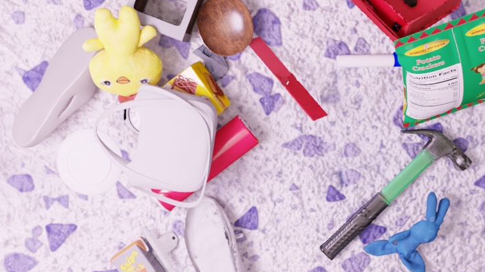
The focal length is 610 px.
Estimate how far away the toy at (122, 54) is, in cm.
110.1
